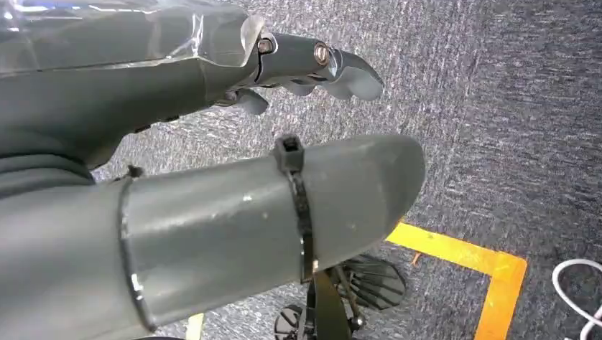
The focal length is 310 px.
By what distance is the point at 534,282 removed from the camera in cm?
48.3

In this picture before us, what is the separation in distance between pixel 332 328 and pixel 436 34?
0.516 m

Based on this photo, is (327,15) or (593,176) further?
(327,15)

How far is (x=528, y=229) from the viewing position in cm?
48.9

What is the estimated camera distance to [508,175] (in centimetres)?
50.4

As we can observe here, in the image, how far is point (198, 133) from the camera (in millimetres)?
791

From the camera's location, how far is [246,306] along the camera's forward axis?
72.3cm

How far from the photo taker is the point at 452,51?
0.546 meters

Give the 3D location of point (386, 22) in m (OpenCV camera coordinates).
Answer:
(0.163, -0.283, 0.596)

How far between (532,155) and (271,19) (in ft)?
1.890

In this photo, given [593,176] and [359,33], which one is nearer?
[593,176]

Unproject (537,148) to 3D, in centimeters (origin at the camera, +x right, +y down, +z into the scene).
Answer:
(37.3, -3.3, 48.9)

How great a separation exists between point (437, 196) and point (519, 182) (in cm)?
12.5

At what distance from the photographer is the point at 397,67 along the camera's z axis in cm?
58.6

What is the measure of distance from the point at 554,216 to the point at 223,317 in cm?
70.3

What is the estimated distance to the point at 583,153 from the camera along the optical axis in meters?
0.465

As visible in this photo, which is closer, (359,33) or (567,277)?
(567,277)

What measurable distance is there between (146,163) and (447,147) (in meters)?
0.768

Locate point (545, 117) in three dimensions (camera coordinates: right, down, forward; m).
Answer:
(0.383, -0.081, 0.486)

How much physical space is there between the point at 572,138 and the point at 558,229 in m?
0.139

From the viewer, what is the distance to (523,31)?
50.2cm
